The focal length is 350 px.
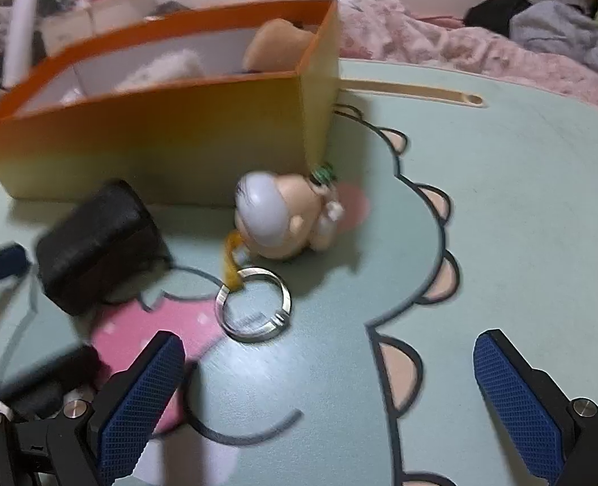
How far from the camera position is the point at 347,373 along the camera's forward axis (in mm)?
112

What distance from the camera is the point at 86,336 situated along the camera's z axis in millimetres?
129

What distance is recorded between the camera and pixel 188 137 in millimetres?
134

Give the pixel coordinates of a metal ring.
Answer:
(252, 304)

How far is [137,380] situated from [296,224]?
2.90 inches

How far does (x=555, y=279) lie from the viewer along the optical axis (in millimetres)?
124

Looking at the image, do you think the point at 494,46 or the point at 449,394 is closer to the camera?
the point at 449,394

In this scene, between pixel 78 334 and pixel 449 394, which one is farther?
pixel 78 334

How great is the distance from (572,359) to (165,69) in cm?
24.3

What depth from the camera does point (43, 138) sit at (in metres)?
0.147

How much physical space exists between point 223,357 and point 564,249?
160 mm

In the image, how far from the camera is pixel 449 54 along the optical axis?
2.179ft

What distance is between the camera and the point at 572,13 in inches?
25.41

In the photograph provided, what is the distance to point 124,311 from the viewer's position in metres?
0.136

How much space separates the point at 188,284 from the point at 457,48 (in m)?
0.819

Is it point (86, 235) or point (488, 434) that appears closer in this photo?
point (488, 434)

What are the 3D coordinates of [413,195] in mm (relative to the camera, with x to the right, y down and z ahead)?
(54, -23, 159)

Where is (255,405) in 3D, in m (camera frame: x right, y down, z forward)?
(-0.015, 0.055, 0.109)
